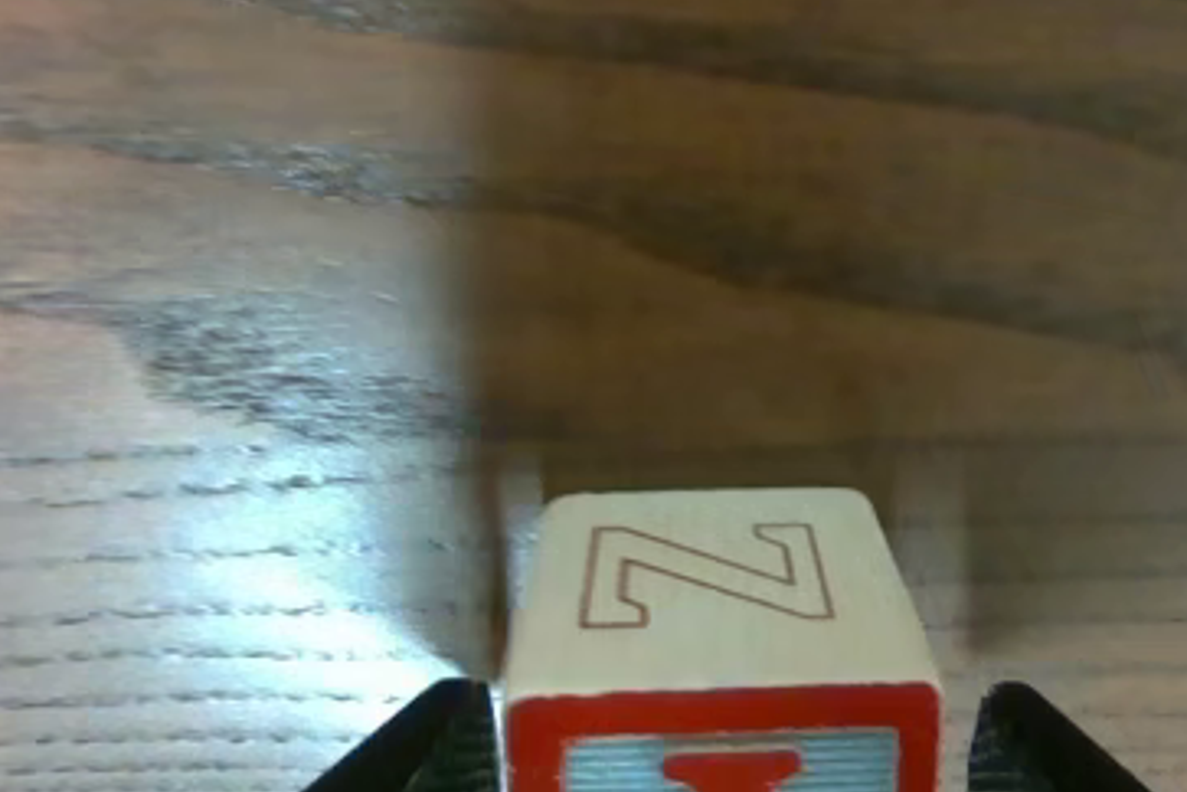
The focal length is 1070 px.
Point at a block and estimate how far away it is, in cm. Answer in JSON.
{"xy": [721, 669], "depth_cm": 7.1}
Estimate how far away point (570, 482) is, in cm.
9.7
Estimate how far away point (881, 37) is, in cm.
8.6
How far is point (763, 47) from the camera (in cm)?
8.6
